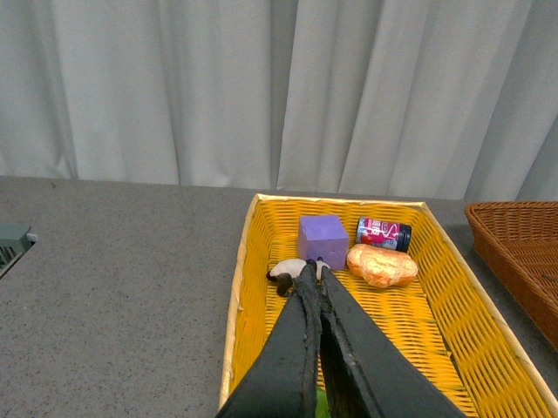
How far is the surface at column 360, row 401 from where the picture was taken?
roughly 6.2 cm

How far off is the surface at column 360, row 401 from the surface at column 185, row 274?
roughly 45.6 cm

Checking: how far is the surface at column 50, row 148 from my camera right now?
roughly 66.7 cm

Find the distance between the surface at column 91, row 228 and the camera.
roughly 56.9 cm

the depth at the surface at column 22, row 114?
roughly 62.9 cm

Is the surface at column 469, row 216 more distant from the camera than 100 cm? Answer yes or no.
no

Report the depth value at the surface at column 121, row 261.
roughly 50.7 cm

